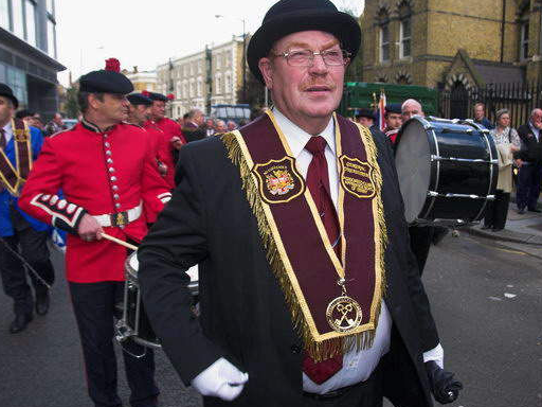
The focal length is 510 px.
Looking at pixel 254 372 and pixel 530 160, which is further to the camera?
pixel 530 160

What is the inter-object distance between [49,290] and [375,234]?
15.9 ft

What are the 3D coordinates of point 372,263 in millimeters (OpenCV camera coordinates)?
(350, 207, 1761)

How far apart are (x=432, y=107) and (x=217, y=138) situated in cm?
1506

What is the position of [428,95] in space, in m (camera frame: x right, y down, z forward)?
(4.88, -3.33, 15.74)

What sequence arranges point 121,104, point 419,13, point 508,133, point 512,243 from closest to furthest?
point 121,104, point 512,243, point 508,133, point 419,13

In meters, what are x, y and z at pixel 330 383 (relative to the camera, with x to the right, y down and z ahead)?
(0.21, 0.62, 1.75)

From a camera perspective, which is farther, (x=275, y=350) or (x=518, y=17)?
(x=518, y=17)

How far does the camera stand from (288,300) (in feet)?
5.36

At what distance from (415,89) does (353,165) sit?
14.7 m

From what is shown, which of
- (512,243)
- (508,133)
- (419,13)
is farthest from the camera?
(419,13)

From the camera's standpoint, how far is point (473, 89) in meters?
19.4

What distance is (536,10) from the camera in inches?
737

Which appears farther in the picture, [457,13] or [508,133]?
[457,13]

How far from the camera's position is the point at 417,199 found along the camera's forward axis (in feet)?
12.1

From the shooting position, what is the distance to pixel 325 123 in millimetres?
1857

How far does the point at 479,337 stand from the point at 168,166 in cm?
507

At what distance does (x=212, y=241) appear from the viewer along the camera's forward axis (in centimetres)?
166

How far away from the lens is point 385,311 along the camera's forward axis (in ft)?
6.01

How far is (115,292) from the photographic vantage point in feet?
10.5

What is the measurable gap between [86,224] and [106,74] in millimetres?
957

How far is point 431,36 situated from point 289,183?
2111 centimetres

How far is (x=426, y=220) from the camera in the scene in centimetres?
361
